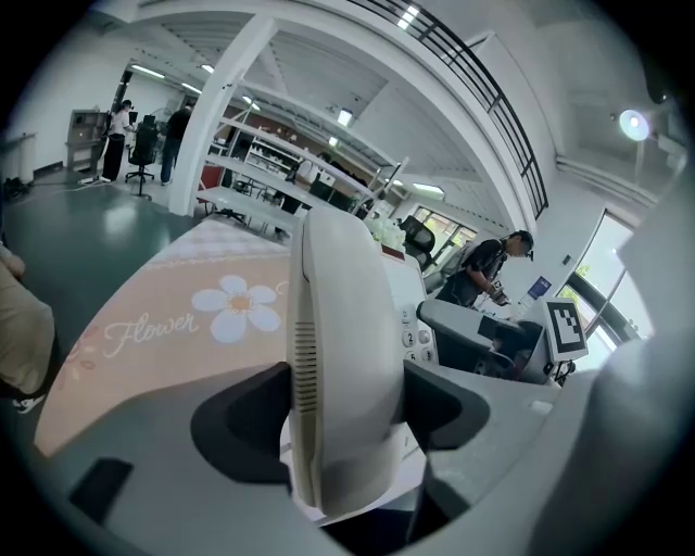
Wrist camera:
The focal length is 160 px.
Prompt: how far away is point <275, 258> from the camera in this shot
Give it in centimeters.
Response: 50 centimeters.

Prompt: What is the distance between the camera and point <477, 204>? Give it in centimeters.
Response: 293 centimeters, roughly.

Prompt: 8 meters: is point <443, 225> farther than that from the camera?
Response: No

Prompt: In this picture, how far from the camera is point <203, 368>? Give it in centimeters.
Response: Its depth is about 18 centimeters.

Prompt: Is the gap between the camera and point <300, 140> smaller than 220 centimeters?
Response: No

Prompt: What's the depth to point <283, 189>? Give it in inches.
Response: It's roughly 60 inches from the lens.

